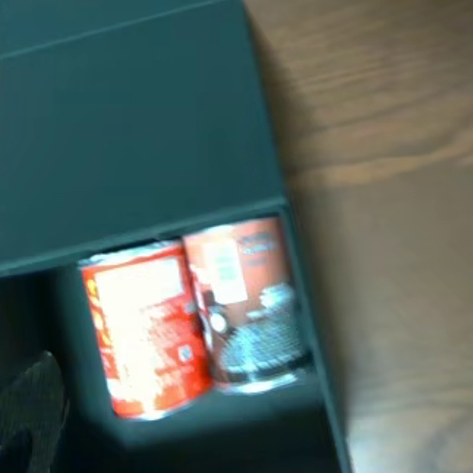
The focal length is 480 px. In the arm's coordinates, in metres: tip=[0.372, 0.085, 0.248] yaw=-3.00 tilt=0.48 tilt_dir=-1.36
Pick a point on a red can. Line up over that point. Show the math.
Red can: at (141, 300)
Spot straight below the gripper: (299, 289)
Error right in the picture ≈ -0.095 m
Error up in the picture ≈ -0.009 m
Picture right, in the arm's axes = (cos(yaw), sin(yaw)) = (cos(-3.00), sin(-3.00)) = (-0.990, -0.141)
Picture up, in the arm's axes = (-sin(yaw), cos(yaw)) = (0.141, -0.990)
Move = error right * picture right + error up * picture up = -0.095 * (-0.990, -0.141) + (-0.009) * (0.141, -0.990) = (0.093, 0.022) m
Target = tip + move = (0.372, 0.085) + (0.093, 0.022) = (0.465, 0.107) m
Distance to move = sqrt(0.093^2 + 0.022^2) = 0.096 m
Lined up before moving (within 0.02 m)? 0.096 >= 0.02, so no
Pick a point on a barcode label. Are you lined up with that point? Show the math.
Barcode label: at (223, 261)
Spot straight below the gripper: (299, 289)
Error right in the picture ≈ -0.045 m
Error up in the picture ≈ 0.017 m
Picture right, in the arm's axes = (cos(yaw), sin(yaw)) = (cos(-3.00), sin(-3.00)) = (-0.990, -0.141)
Picture up, in the arm's axes = (-sin(yaw), cos(yaw)) = (0.141, -0.990)
Move = error right * picture right + error up * picture up = -0.045 * (-0.990, -0.141) + 0.017 * (0.141, -0.990) = (0.047, -0.010) m
Target = tip + move = (0.372, 0.085) + (0.047, -0.010) = (0.419, 0.075) m
Distance to move = sqrt(0.047^2 + (-0.010)^2) = 0.048 m
Lined up (within 0.02 m)? 0.048 >= 0.02, so no
